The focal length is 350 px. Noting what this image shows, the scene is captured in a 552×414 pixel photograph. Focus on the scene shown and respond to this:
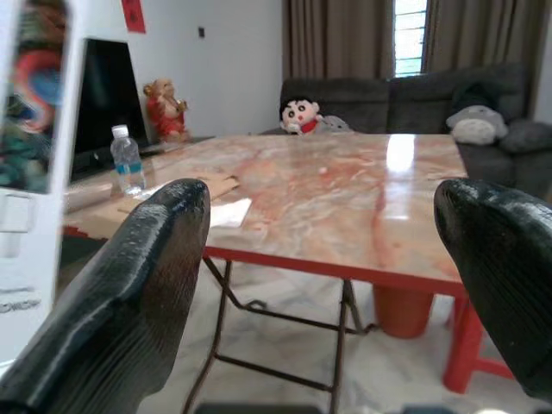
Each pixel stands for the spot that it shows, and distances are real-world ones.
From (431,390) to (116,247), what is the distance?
47.47 inches

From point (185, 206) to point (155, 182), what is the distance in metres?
0.749

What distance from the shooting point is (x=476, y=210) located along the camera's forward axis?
0.079 metres

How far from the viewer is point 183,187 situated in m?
0.086

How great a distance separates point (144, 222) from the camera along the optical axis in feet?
0.226

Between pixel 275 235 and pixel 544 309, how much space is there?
0.417 metres

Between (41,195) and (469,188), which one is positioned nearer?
(469,188)

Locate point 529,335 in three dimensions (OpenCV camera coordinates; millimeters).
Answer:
(49, 25, 66)

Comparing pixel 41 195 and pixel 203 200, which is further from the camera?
pixel 41 195

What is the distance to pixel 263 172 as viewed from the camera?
0.796 m

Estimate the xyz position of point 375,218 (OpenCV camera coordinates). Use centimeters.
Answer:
(14.7, 2.3, 50.2)

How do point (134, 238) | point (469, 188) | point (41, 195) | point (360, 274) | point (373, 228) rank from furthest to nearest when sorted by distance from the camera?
point (373, 228) → point (360, 274) → point (41, 195) → point (469, 188) → point (134, 238)

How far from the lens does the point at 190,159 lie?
0.988 metres

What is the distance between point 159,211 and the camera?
73 millimetres

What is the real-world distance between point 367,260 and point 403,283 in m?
0.047

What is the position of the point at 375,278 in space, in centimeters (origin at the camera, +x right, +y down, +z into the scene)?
(11.0, 8.1, 37.4)

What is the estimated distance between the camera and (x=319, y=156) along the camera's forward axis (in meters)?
0.897

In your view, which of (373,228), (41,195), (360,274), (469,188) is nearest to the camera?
(469,188)

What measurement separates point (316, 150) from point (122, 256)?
36.56 inches

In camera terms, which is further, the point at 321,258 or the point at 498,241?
the point at 321,258

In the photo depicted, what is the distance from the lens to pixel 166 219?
0.070m

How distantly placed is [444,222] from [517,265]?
1.19 inches

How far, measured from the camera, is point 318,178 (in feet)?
2.344
